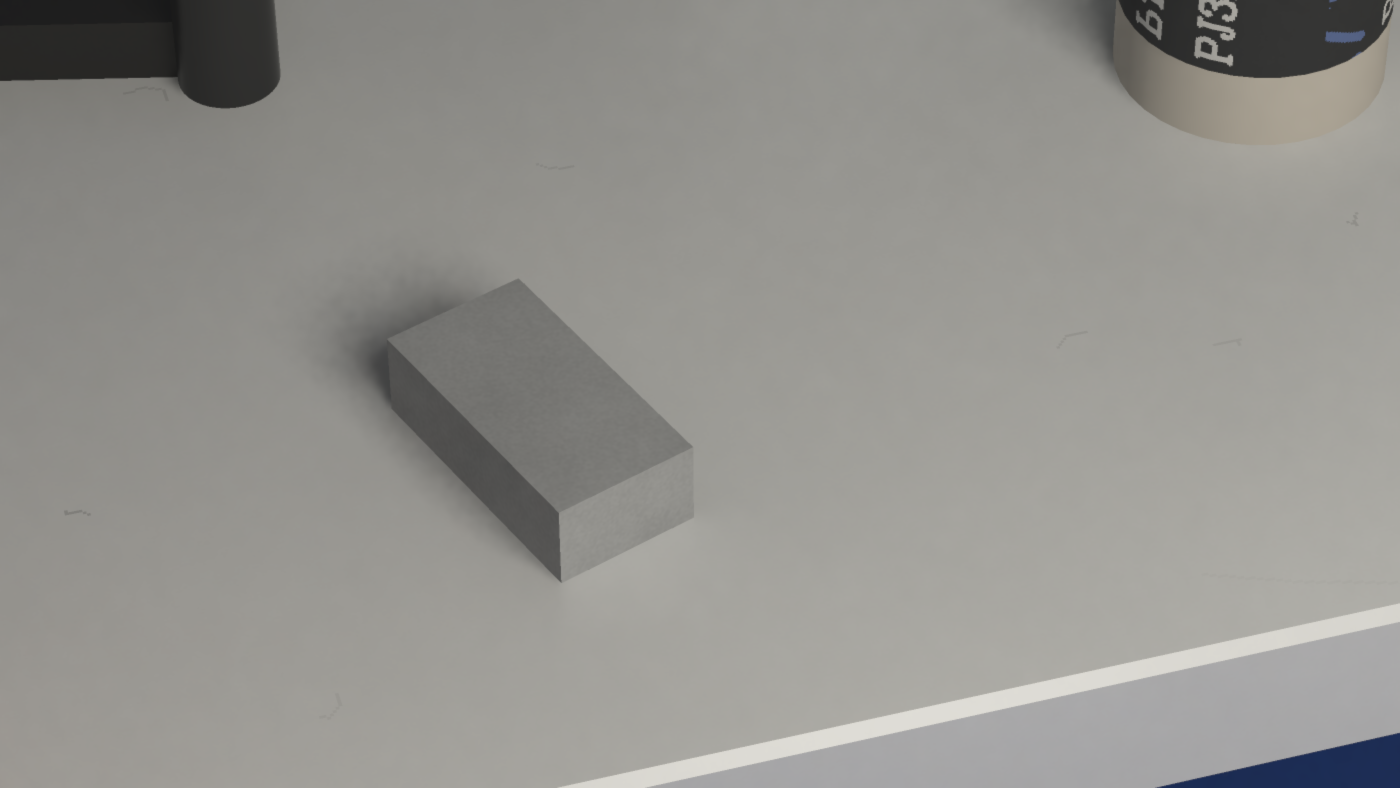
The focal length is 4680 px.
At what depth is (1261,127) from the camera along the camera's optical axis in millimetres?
809

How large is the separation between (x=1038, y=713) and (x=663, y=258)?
0.117 m

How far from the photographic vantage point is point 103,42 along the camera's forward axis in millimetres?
822

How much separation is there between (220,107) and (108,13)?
0.084ft

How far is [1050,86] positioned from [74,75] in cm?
17.2

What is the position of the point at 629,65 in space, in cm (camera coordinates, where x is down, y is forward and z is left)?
(-5.8, 82.9, 1.3)

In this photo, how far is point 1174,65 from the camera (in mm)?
807

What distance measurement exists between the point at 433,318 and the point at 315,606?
2.17 inches

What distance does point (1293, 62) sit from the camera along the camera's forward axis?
2.625 feet

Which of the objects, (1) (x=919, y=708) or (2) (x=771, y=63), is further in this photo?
(2) (x=771, y=63)

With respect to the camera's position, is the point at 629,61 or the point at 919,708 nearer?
the point at 919,708

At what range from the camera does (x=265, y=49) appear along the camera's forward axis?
2.681ft

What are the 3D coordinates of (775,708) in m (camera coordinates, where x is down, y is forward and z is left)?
(0.048, 0.714, -0.012)

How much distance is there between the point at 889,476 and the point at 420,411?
0.250 ft

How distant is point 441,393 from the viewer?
2.440ft

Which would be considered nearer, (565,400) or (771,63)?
(565,400)

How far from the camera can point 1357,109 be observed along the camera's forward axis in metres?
0.816

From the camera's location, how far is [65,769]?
70.5 centimetres

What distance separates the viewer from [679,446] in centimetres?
73.4

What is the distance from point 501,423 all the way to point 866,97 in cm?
11.8

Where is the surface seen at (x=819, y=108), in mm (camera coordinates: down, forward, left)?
(-50, 820, -21)
